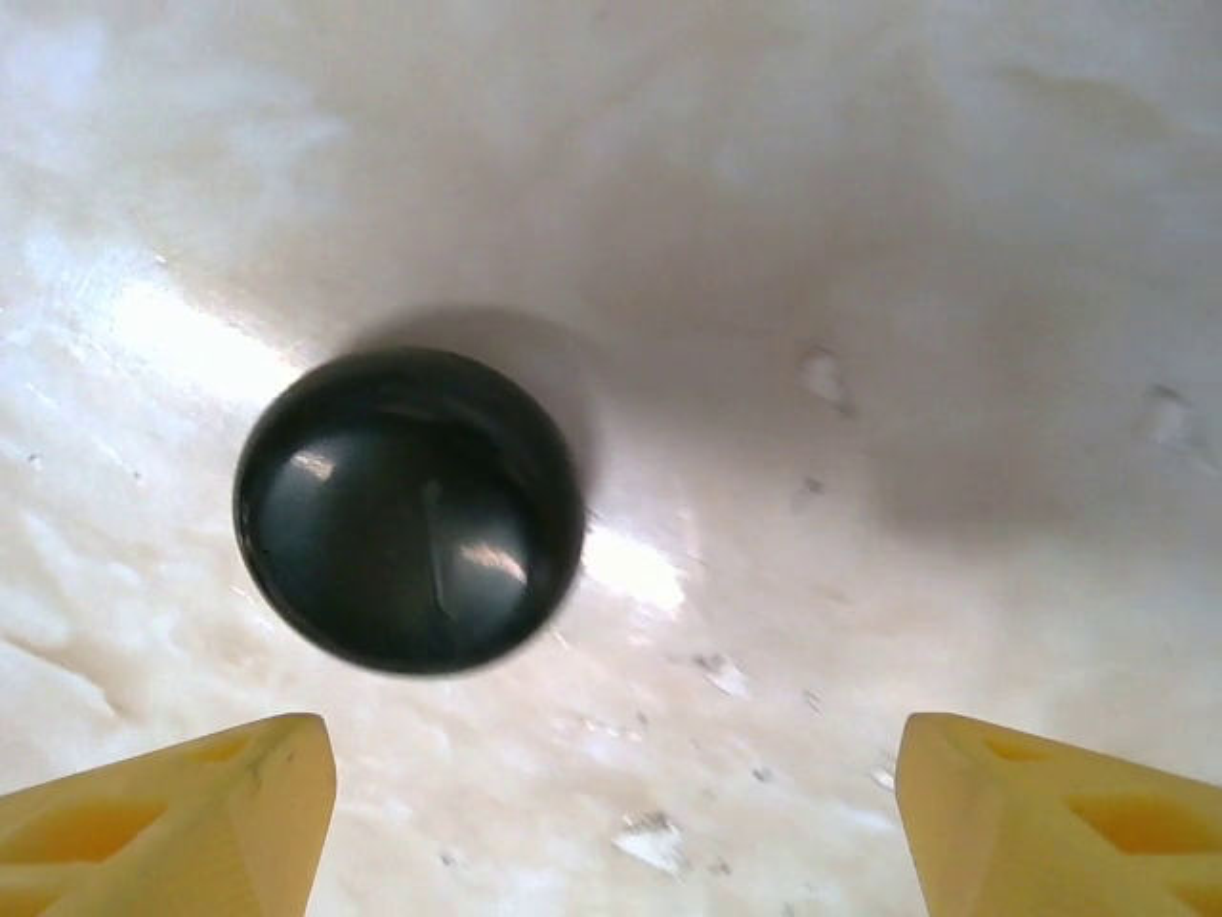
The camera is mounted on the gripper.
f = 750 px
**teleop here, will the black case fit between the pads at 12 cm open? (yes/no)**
Yes.

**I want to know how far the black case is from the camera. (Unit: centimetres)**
I'd say 9.8 cm.

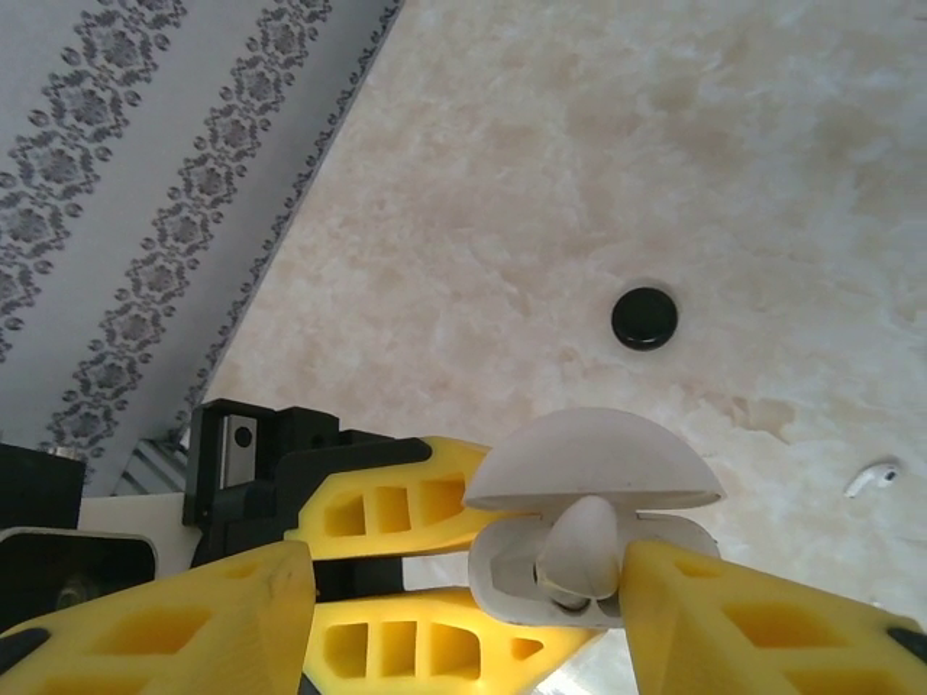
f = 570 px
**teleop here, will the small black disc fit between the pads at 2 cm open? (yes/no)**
No.

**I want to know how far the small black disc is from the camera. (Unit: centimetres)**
I'd say 42.6 cm.

